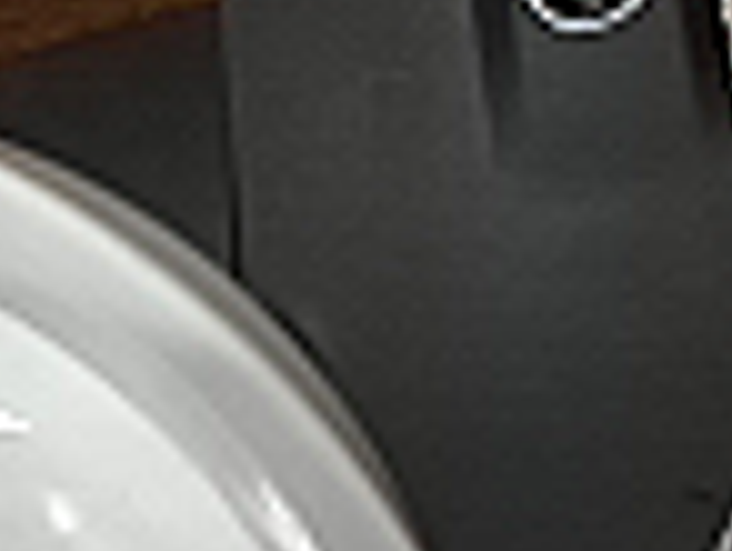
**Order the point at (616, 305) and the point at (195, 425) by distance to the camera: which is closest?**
The point at (195, 425) is closest.

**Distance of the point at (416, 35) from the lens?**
Roughly 43.9 centimeters.

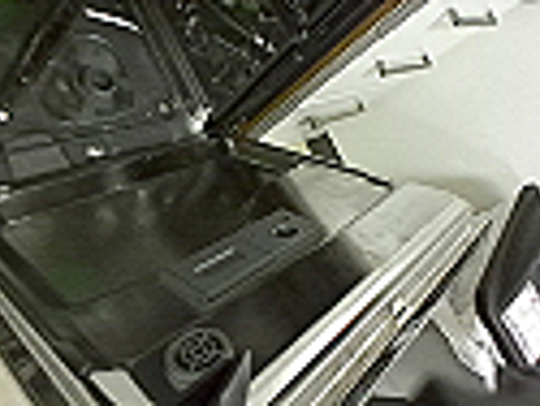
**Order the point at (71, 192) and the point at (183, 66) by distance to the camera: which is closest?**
The point at (71, 192) is closest.

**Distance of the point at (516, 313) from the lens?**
Roughly 62.6 centimeters.

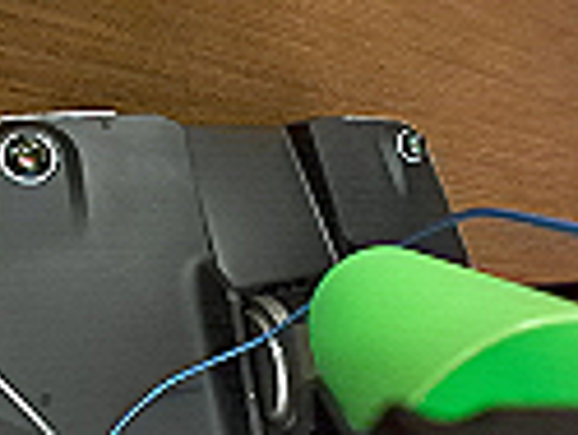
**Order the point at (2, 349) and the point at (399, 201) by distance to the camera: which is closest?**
The point at (2, 349) is closest.

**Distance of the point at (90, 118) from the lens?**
Roughly 44.7 centimeters.

